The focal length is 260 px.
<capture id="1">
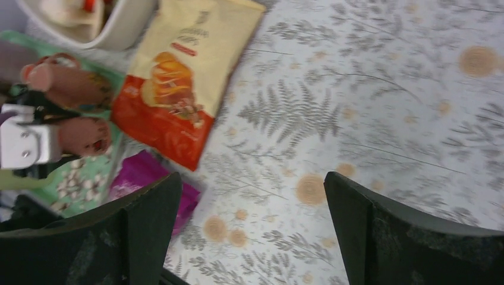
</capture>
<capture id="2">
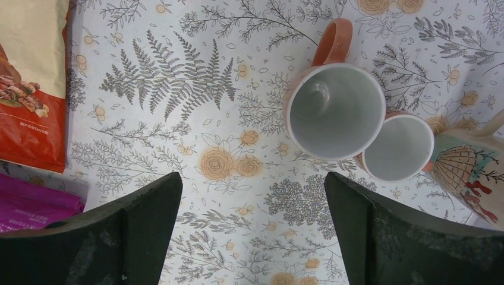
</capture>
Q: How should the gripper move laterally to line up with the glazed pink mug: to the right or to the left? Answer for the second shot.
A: Right
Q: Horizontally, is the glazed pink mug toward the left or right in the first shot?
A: Left
